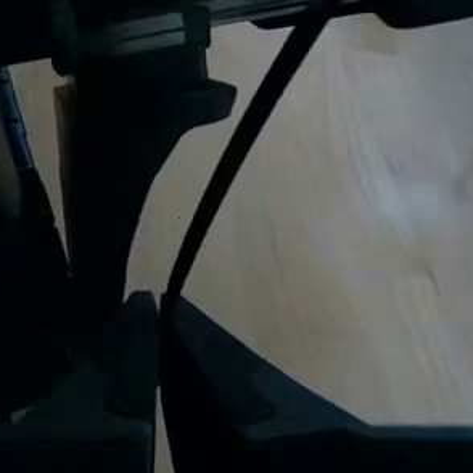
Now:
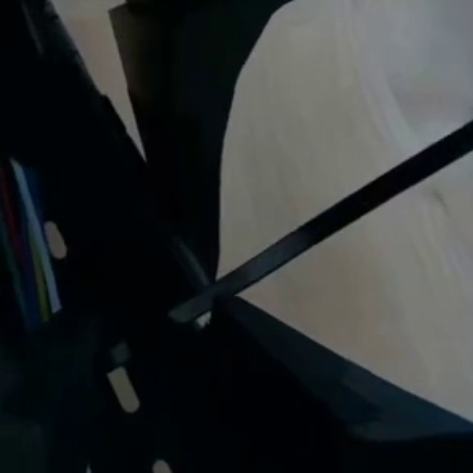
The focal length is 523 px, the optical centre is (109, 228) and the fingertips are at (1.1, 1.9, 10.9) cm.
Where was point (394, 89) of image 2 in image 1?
[386, 155]
